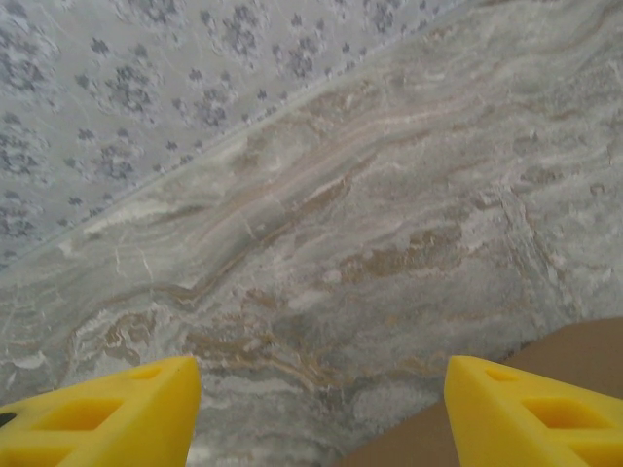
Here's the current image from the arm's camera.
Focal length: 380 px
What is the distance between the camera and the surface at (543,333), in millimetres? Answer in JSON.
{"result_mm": 316}
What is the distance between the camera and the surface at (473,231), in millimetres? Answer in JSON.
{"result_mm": 359}
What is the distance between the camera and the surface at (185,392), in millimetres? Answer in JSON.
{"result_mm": 85}
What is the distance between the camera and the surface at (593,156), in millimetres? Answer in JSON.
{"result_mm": 377}
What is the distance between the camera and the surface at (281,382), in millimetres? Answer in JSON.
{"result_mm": 322}
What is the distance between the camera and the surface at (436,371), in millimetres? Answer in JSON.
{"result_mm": 313}
